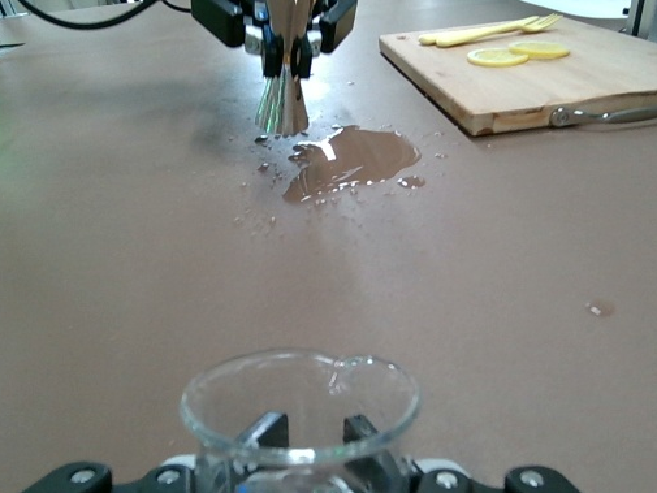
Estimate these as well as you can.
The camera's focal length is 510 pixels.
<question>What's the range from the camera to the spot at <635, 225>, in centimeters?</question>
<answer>25</answer>
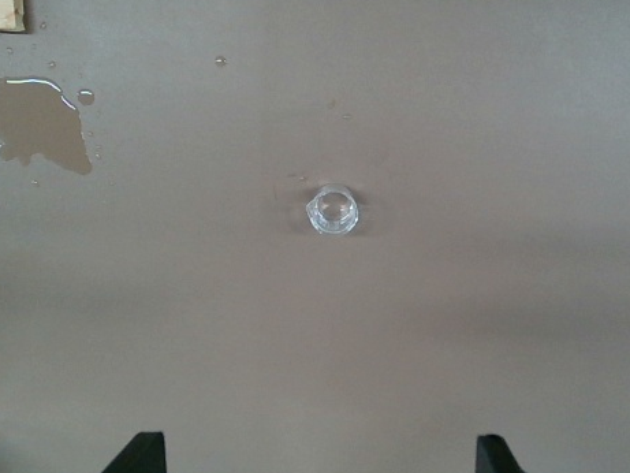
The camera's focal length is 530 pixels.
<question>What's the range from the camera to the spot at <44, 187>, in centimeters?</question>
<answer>61</answer>
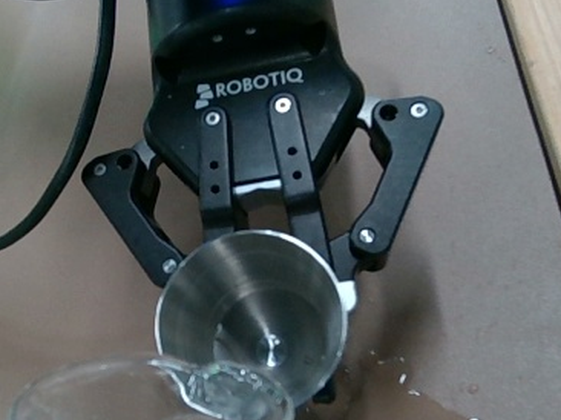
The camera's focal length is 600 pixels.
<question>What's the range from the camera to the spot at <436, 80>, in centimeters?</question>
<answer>34</answer>
